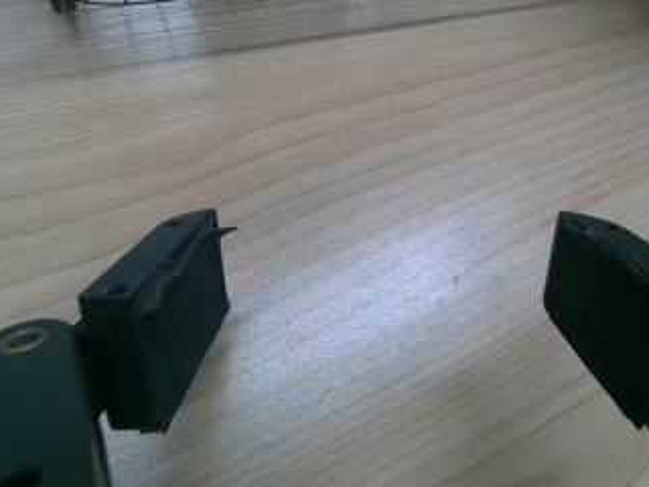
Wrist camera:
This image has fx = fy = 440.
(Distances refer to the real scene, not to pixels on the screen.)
1. How much distance lies between point 329,132 and point 1,25, point to point?
12.2 centimetres
2. quick q: point 479,386 farther from cam than point 1,25? (Y/N)
N
3. Report the depth value at point 27,132.
14.0 centimetres
4. Work out how far point 329,132 is from the camera's viewpoint.
15.5 centimetres
5. Who is nearer to the camera, point 639,362 or point 386,463?
Point 639,362
6. Measure how far point 639,362 and point 386,463 are from each other.
5.8 centimetres
